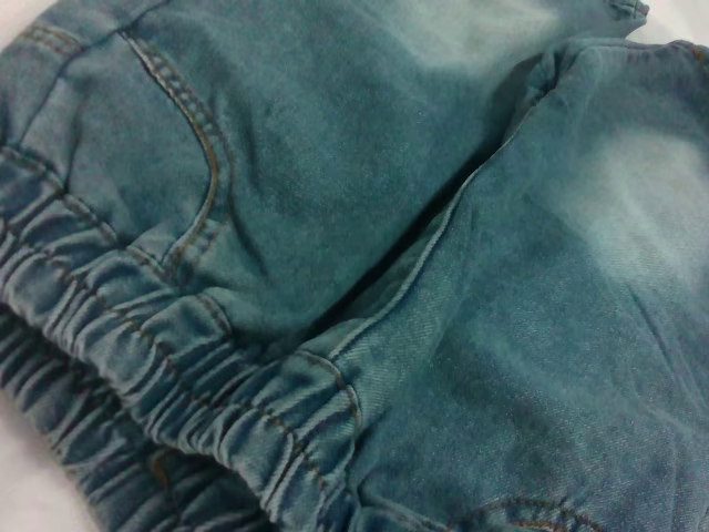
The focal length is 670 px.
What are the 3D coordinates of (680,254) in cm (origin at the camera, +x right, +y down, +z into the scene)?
(17.3, -0.8, 35.3)

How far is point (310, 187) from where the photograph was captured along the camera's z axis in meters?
0.26

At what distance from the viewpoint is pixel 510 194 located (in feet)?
1.01

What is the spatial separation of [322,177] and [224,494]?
124mm

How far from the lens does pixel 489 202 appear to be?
11.62 inches

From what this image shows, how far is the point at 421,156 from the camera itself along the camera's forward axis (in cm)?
28.9

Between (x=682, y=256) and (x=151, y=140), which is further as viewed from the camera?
(x=682, y=256)

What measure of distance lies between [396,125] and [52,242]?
0.15m

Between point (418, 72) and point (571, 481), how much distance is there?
192 mm

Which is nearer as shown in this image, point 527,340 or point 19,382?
point 19,382

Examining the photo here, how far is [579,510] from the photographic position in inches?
9.05

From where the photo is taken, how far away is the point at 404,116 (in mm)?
296

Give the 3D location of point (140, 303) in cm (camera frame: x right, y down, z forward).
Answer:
(-5.9, 1.0, 19.4)

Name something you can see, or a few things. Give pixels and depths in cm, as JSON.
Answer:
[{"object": "gathered waist", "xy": [166, 389], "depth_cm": 18.6}]

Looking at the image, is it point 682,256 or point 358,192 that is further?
point 682,256

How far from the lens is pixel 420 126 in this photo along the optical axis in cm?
29.8

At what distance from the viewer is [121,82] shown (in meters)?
0.24

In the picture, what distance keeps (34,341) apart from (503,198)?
0.661 feet
